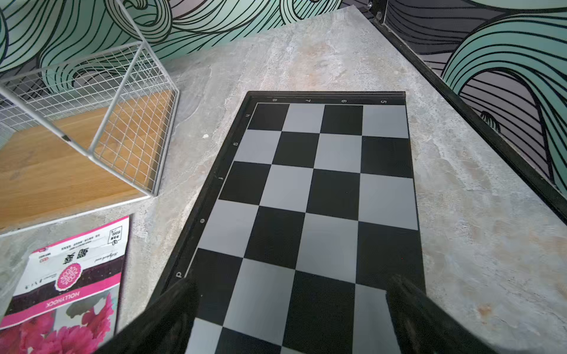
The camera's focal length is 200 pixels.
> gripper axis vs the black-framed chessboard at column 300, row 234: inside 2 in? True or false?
True
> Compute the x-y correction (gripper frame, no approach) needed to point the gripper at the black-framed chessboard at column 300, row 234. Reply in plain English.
To line the gripper up with the black-framed chessboard at column 300, row 234 in its own frame, it should move 0.4 in to the right and 1.1 in down.
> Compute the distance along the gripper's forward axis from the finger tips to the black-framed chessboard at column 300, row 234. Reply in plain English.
In the gripper's forward direction, the gap from the tips to the black-framed chessboard at column 300, row 234 measures 2.5 in.
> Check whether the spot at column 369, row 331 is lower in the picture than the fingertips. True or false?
True.
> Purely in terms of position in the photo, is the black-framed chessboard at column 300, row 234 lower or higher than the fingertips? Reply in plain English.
In the photo, the black-framed chessboard at column 300, row 234 appears higher than the fingertips.
